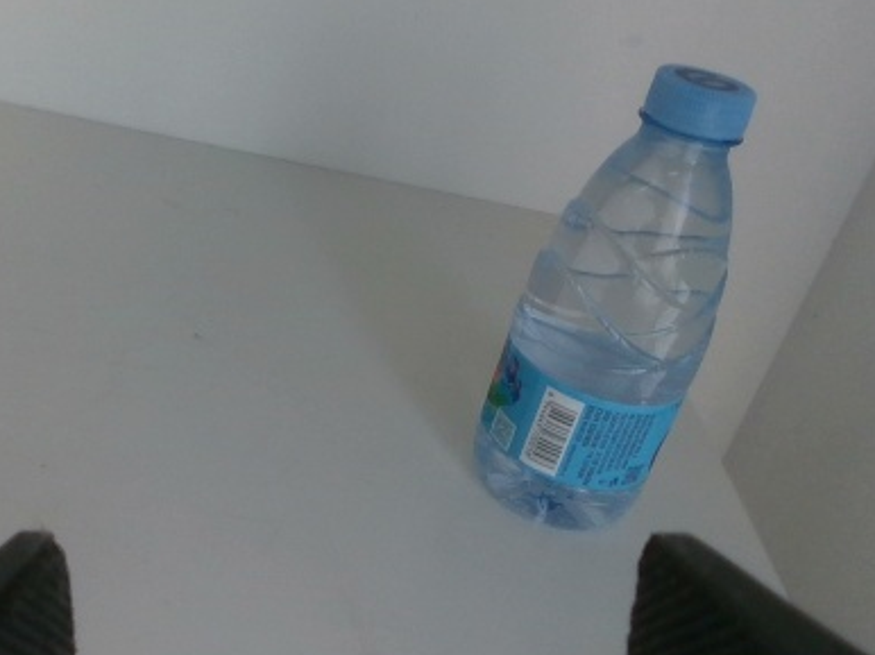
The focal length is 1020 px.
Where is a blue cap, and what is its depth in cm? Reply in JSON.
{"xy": [699, 107], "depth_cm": 31.7}
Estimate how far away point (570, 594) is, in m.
0.37
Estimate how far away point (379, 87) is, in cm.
61.9
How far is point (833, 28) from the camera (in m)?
0.59
